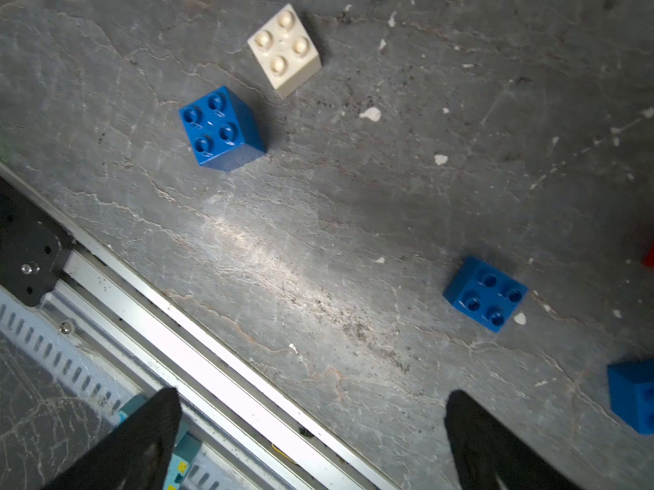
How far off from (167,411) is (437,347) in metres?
0.170

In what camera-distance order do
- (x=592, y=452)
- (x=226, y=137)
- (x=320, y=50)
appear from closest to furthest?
(x=226, y=137)
(x=320, y=50)
(x=592, y=452)

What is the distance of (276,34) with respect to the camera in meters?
0.159

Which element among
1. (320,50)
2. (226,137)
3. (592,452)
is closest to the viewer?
(226,137)

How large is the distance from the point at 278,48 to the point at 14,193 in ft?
0.766

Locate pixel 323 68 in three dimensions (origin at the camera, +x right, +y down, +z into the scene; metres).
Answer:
(-0.003, -0.106, 0.177)

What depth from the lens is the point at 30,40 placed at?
192 millimetres

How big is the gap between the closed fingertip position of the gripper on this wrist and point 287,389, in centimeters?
13.3

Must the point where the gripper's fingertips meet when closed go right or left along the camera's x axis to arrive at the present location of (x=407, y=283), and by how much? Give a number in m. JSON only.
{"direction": "right", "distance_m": 0.058}

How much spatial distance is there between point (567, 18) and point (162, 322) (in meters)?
0.327

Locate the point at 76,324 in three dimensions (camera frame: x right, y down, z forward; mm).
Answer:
(-208, 62, 220)

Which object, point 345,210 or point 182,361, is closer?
point 345,210

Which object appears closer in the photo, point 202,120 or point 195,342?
point 202,120

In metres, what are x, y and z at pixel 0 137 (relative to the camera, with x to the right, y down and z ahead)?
(-0.258, -0.080, 0.207)

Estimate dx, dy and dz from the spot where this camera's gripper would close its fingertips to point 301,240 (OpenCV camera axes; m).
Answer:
(-0.015, -0.054, 0.100)

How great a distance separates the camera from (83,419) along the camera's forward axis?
235mm

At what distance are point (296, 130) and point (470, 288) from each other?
144mm

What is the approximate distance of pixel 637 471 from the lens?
0.638ft

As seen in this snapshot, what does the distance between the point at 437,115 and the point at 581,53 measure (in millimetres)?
82

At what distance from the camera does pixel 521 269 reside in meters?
0.183

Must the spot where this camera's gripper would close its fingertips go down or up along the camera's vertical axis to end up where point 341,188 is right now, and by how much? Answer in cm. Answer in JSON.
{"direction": "up", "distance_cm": 8.7}

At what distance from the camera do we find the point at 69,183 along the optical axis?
0.678ft

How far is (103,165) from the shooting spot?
20.1cm

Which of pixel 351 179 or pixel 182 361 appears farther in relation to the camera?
pixel 182 361

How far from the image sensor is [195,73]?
18.4 centimetres

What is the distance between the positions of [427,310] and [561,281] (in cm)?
8.4

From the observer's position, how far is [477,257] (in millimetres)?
184
